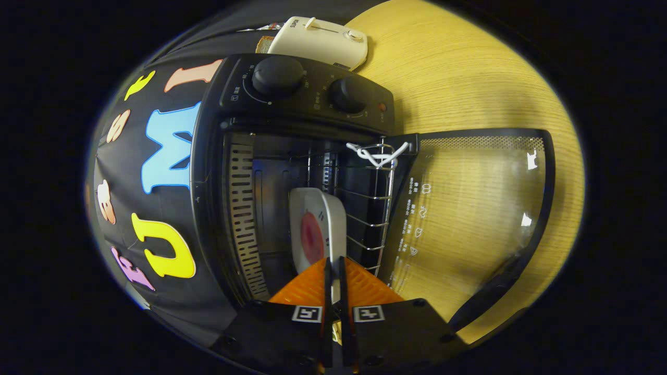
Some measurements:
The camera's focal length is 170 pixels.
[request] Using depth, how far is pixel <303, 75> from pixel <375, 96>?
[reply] 2.9 inches.
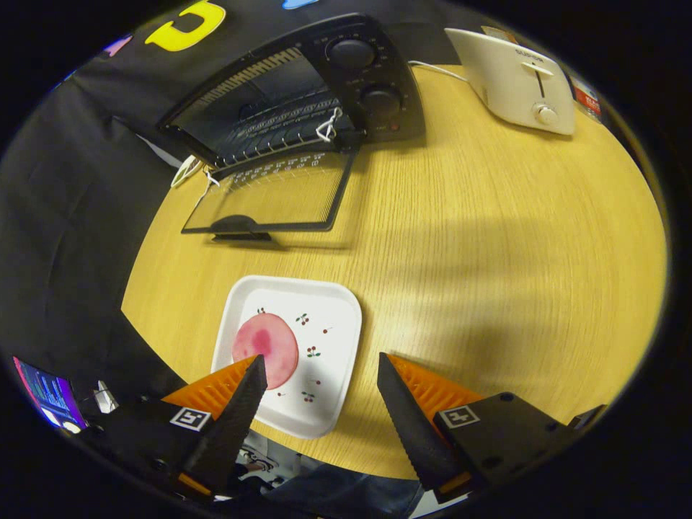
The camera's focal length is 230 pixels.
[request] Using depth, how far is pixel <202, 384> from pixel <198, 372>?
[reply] 8.0 inches.
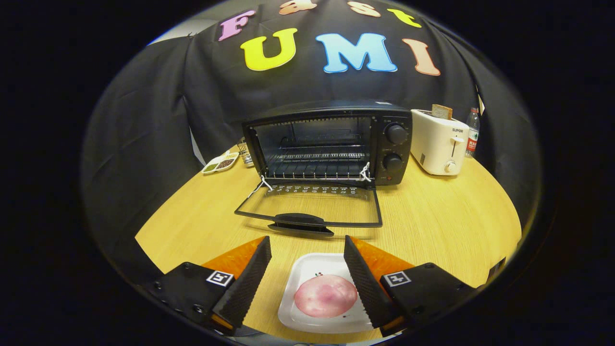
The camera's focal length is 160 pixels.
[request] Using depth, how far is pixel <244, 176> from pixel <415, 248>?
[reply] 18.6 inches.
